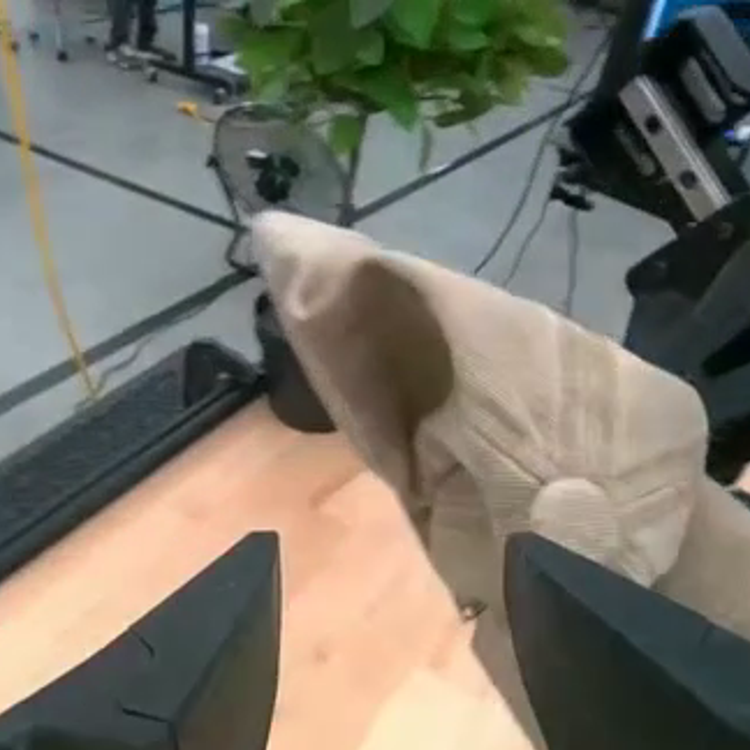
Which is more near to the fingers, the potted plant or the tan fabric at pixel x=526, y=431? Answer: the tan fabric
